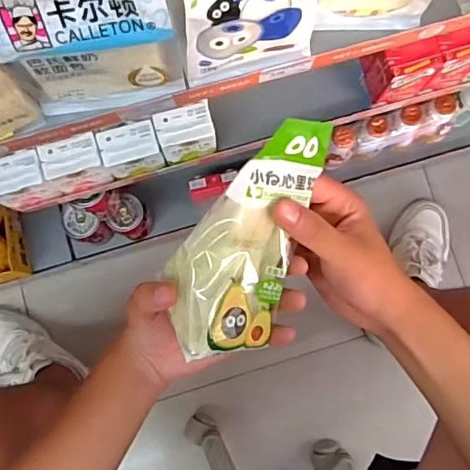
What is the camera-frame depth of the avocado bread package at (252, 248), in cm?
33.7
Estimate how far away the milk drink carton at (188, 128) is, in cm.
61.7
